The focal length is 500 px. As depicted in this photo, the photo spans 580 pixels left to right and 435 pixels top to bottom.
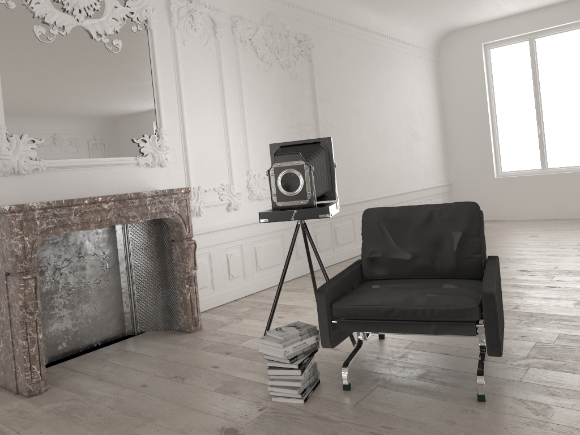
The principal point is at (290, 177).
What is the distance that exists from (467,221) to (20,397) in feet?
10.2

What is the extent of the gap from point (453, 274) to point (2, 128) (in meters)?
3.29

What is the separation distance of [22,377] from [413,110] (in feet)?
24.8

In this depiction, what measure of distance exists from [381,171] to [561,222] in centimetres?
336

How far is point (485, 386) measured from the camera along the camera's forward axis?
2.73m

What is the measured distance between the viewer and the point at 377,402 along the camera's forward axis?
8.77ft

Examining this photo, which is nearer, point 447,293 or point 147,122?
point 447,293

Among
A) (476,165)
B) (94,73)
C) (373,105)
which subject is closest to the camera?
(94,73)

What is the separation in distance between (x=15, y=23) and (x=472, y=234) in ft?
11.9

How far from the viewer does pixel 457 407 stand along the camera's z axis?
2534 mm

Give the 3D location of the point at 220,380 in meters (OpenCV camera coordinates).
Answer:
(-0.44, 1.29, 3.19)

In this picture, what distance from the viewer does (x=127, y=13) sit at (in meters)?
4.50

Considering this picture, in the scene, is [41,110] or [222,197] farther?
[222,197]

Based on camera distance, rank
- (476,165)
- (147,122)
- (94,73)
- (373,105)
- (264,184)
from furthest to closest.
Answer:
1. (476,165)
2. (373,105)
3. (264,184)
4. (147,122)
5. (94,73)

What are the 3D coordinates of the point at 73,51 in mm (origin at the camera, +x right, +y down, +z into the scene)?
(-1771, -1029, 4103)

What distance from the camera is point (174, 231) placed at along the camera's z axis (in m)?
4.29

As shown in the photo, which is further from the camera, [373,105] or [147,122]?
[373,105]

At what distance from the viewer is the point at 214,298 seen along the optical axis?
505cm

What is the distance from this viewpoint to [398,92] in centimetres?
874

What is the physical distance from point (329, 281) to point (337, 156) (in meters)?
4.15

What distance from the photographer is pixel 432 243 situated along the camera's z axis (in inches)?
131

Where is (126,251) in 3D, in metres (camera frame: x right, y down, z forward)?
(-1.44, 0.65, 4.39)

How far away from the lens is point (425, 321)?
2694 mm
